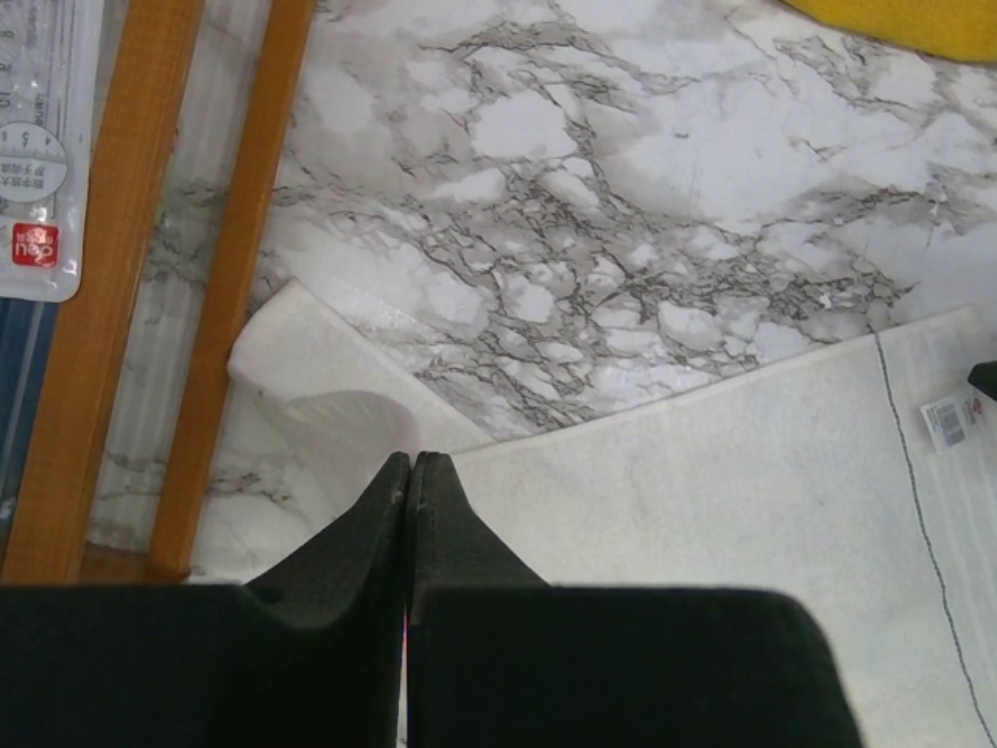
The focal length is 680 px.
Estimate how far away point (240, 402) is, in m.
0.368
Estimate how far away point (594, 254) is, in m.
0.380
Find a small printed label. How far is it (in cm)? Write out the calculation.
Pixel: (954, 416)
Edge pixels: (929, 430), (983, 409)
Span in pixels = √((983 − 929)² + (430 − 409)²) = 58 px
True span ≈ 3.5 cm
Distance from the camera = focal length × true span / span in pixels = 680 × 3.5 / 58 = 41.0 cm
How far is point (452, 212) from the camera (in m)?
0.374
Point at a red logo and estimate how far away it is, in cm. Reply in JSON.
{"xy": [31, 234], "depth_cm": 20.5}
